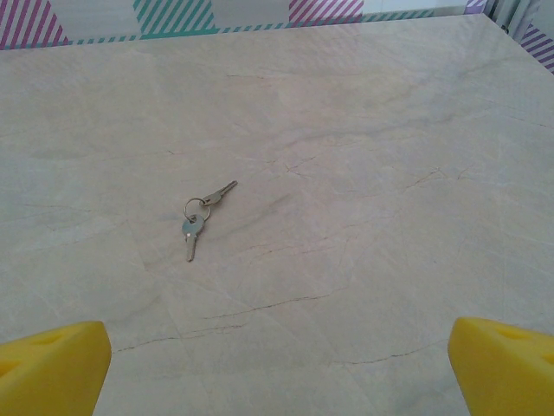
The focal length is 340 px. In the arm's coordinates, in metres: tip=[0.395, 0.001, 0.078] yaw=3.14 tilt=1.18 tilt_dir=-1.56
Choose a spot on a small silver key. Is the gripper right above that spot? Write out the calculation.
Small silver key: pixel (193, 225)
Going straight down, the gripper lands at: (283, 396)
Offset right in the picture ~ -0.051 m
Offset up in the picture ~ 0.092 m
Picture right, in the arm's axes = (cos(yaw), sin(yaw)) = (cos(3.14), sin(3.14)) = (-1.000, 0.002)
Picture up, in the arm's axes = (-sin(yaw), cos(yaw)) = (-0.002, -1.000)
Move = offset right * picture right + offset up * picture up = -0.051 * (-1.000, 0.002) + 0.092 * (-0.002, -1.000) = (0.051, -0.092) m
Goal = tip + move = (0.395, 0.001) + (0.051, -0.092) = (0.446, -0.091) m
Length of the move = sqrt(0.051**2 + (-0.092)**2) = 0.105 m
Lined up (within 0.02 m)? 0.105 >= 0.02, so no
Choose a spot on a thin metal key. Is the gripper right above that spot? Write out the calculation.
Thin metal key: pixel (214, 198)
Going straight down, the gripper lands at: (283, 396)
Offset right in the picture ~ -0.040 m
Offset up in the picture ~ 0.112 m
Picture right, in the arm's axes = (cos(yaw), sin(yaw)) = (cos(3.14), sin(3.14)) = (-1.000, 0.002)
Picture up, in the arm's axes = (-sin(yaw), cos(yaw)) = (-0.002, -1.000)
Move = offset right * picture right + offset up * picture up = -0.040 * (-1.000, 0.002) + 0.112 * (-0.002, -1.000) = (0.040, -0.112) m
Goal = tip + move = (0.395, 0.001) + (0.040, -0.112) = (0.435, -0.111) m
Length of the move = sqrt(0.040**2 + (-0.112)**2) = 0.119 m
Lined up (within 0.02 m)? 0.119 >= 0.02, so no
